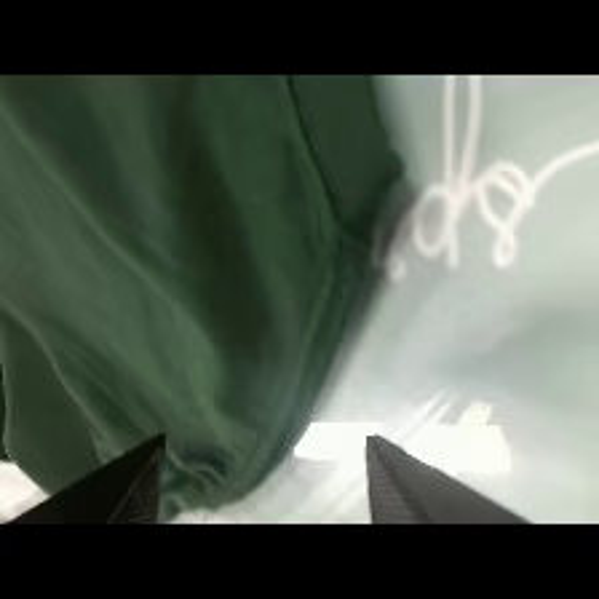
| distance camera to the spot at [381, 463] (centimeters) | 17.8 |
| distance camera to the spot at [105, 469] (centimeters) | 16.0 |
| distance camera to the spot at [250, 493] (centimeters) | 25.4 |
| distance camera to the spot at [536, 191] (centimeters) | 12.2 |
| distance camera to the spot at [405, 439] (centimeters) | 18.1 |
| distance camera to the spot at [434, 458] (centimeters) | 17.6 |
